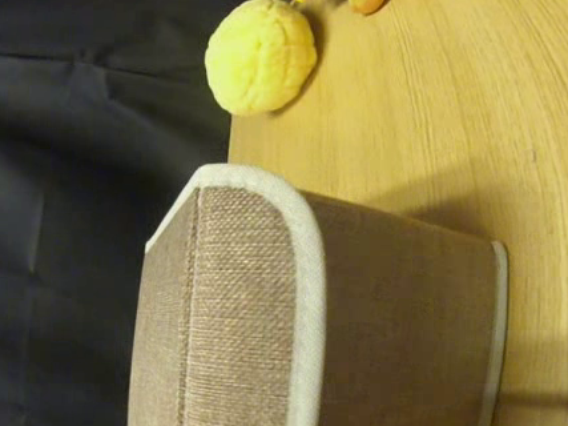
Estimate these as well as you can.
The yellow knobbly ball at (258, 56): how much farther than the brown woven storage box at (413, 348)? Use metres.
The yellow knobbly ball at (258, 56) is farther by 0.312 m.

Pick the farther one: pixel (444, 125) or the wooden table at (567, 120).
I'd go with pixel (444, 125).

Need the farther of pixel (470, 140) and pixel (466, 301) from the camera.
That's pixel (470, 140).

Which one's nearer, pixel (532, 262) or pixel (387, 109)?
pixel (532, 262)

